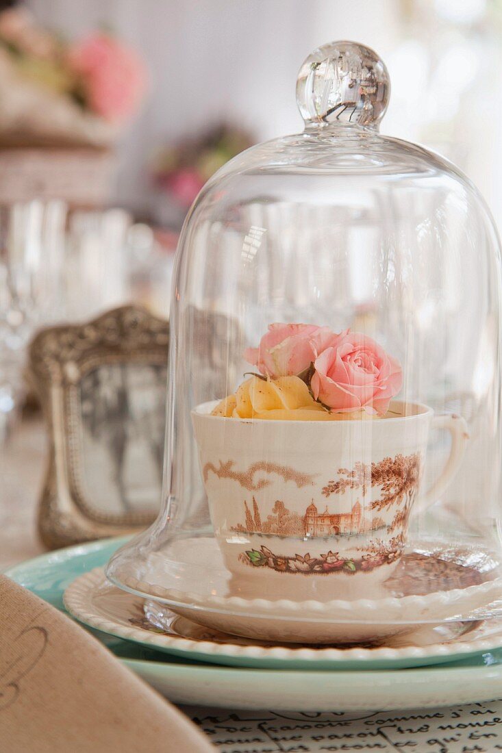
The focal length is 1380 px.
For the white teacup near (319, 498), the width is 3.5 inches.
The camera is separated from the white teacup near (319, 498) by 19.1 inches.
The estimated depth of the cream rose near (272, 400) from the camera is 19.5 inches.
